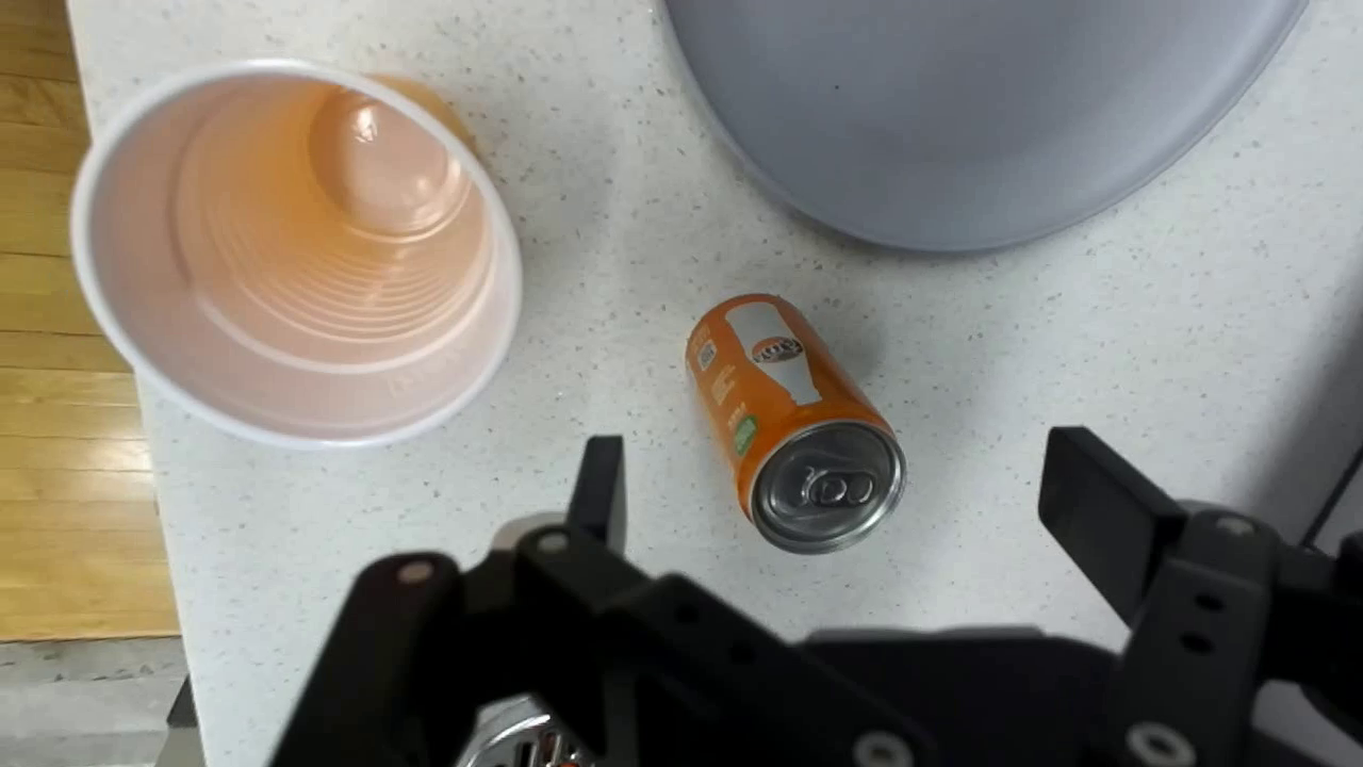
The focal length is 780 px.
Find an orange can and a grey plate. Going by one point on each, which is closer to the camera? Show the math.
Orange can: at (788, 415), depth: about 24.8 cm
Grey plate: at (990, 117), depth: about 31.1 cm
Depths: 24.8 < 31.1
Closer: orange can
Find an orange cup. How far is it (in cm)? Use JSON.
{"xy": [298, 266], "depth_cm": 24.1}
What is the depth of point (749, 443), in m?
0.25
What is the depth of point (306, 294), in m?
0.24
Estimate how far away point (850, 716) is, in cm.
7.3
